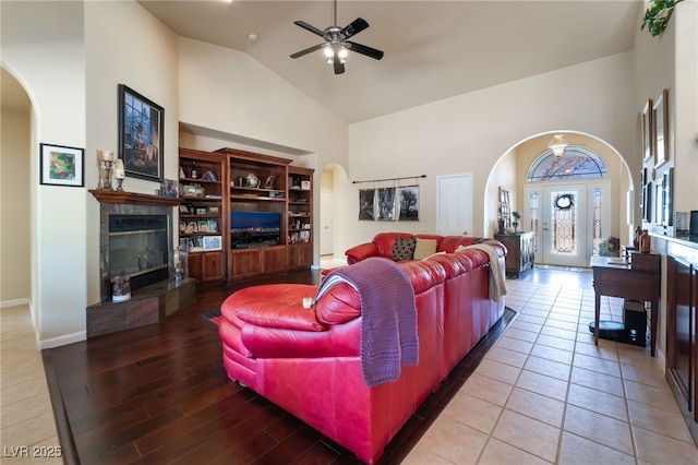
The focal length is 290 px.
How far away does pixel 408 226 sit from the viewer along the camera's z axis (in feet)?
22.8

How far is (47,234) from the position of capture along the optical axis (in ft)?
9.22

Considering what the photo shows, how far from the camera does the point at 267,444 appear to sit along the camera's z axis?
5.24ft

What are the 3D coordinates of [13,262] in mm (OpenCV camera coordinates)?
(-4725, 423, 4109)

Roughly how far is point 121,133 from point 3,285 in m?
2.95

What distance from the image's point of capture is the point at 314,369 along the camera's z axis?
1.57 m

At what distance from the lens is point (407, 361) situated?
149 cm

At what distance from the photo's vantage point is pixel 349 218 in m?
7.98

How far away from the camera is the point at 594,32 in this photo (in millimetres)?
4145

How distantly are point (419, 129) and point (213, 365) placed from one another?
607cm

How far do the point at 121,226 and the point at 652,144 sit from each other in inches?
230

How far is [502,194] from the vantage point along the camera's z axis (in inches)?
267

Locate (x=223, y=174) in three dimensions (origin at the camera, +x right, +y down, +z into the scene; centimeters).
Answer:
(-235, -109, 543)

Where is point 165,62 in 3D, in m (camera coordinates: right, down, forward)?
(-2.73, -2.52, 4.33)

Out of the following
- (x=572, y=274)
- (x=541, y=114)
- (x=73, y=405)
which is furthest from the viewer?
(x=572, y=274)

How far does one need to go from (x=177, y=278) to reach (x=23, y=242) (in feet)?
7.62

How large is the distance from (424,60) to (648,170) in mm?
3592

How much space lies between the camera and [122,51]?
136 inches

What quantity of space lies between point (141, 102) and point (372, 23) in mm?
3406

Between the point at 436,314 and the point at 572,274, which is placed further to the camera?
the point at 572,274

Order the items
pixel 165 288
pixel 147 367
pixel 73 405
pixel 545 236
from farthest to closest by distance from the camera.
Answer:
pixel 545 236
pixel 165 288
pixel 147 367
pixel 73 405

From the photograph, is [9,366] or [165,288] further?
[165,288]

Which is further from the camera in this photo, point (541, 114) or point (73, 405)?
point (541, 114)
